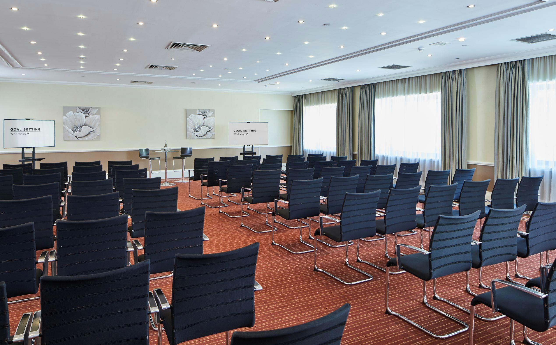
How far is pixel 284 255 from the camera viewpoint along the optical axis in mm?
4973

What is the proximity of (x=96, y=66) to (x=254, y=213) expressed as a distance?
6053 mm

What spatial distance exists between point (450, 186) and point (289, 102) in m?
12.8

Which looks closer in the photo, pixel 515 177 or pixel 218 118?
pixel 515 177

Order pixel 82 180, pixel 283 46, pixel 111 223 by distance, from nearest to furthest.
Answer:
1. pixel 111 223
2. pixel 82 180
3. pixel 283 46

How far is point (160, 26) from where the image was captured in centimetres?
620

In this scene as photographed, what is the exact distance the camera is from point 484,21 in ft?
18.8

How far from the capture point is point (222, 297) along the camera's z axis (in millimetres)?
2154

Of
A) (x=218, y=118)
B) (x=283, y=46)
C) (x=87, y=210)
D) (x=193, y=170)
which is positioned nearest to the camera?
(x=87, y=210)

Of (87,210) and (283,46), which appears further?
(283,46)

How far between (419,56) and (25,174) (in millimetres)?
8126

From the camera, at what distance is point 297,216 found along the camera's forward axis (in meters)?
5.00

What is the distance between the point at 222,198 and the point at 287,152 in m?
8.00

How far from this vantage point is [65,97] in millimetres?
12492

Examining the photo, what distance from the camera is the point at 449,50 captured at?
7.91m

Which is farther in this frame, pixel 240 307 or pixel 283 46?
pixel 283 46

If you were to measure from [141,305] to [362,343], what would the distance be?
1.77m

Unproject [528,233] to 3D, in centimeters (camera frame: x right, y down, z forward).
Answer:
(218, 53, 325)

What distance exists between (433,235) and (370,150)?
387 inches

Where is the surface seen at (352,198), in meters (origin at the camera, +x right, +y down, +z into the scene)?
(0.78, 0.28, 3.92)

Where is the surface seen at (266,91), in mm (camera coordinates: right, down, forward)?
(-478, -3414, 15820)

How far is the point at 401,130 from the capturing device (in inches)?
447

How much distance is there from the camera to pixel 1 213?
345 centimetres
